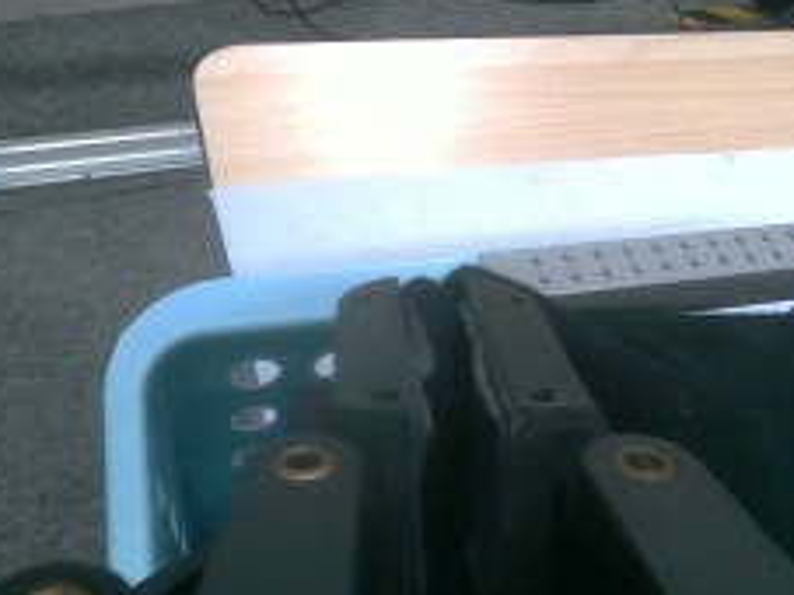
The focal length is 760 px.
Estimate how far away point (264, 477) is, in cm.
7.0
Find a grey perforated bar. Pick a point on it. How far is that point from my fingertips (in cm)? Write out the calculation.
Where the fingertips would meet: pixel (428, 340), depth ~ 11.2 cm
Grey perforated bar: pixel (715, 271), depth ~ 13.7 cm
Ahead = object depth - fingertip depth = 13.7 - 11.2 = 2.5 cm
Right of the fingertips ~ 5.5 cm
Down from the fingertips ~ -1.1 cm
Distance = sqrt(ahead**2 + right**2 + down**2) = sqrt(2.5**2 + 5.5**2 + (-1.1)**2) = 6.1 cm
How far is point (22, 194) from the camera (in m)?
1.060
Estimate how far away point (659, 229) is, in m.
0.265
